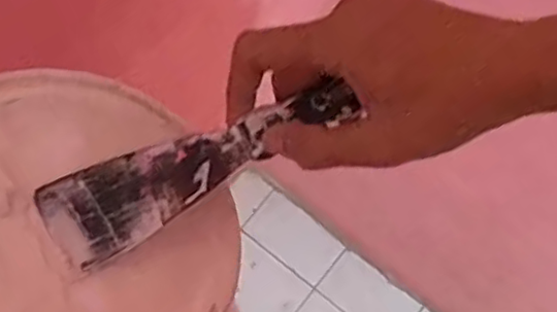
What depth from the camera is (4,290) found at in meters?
0.296

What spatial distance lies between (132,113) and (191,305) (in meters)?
0.112

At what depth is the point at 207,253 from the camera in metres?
0.331

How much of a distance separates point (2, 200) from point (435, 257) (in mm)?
1860

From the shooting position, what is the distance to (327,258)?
89.78 inches

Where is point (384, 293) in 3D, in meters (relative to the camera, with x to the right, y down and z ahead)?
(0.345, 0.463, 2.286)

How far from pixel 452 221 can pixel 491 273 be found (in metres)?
0.180

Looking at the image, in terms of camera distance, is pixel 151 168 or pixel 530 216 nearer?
pixel 151 168

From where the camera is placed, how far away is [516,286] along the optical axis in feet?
6.149

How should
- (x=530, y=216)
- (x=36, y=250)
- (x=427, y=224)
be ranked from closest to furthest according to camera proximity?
(x=36, y=250)
(x=530, y=216)
(x=427, y=224)

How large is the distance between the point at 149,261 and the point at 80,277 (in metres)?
0.034

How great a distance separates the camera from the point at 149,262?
1.053 feet

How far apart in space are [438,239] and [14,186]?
5.842 ft

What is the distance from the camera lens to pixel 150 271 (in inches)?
12.58

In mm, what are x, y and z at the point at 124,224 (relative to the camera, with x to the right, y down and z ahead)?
(-74, 33, 317)

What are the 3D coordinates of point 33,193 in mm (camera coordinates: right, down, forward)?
(-122, 18, 321)

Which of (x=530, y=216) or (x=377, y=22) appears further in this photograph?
(x=530, y=216)

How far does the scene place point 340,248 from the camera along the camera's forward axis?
2.285 metres

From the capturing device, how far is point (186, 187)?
324 mm

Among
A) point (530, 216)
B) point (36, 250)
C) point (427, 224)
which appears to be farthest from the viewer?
point (427, 224)

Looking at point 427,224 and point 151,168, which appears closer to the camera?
point 151,168

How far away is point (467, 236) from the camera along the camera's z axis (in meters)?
1.884

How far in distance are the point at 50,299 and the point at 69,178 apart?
0.061 metres
